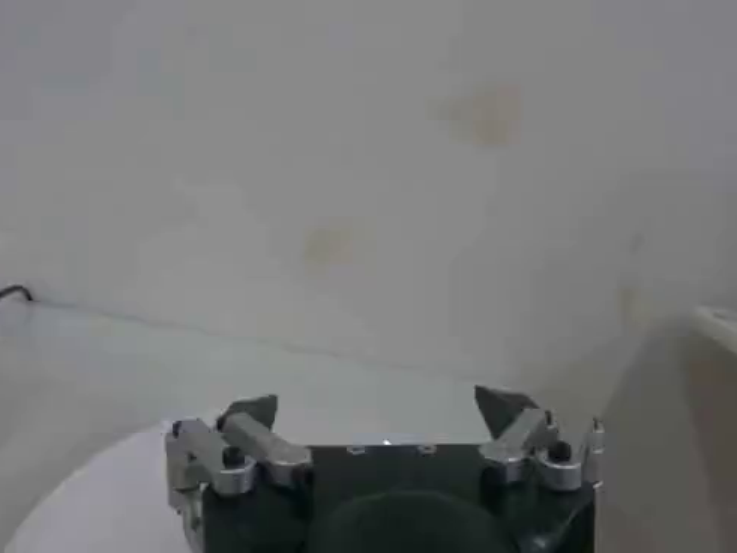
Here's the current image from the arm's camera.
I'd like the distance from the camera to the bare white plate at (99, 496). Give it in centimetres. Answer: 33.1 cm.
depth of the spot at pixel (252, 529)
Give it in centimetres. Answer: 10.8 cm.
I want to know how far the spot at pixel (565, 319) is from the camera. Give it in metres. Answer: 0.601 m.
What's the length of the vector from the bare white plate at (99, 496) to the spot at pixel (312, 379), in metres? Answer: 0.261 m.
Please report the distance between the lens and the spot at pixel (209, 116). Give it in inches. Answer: 20.8 in.
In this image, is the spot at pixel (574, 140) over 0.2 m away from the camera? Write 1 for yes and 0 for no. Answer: 1
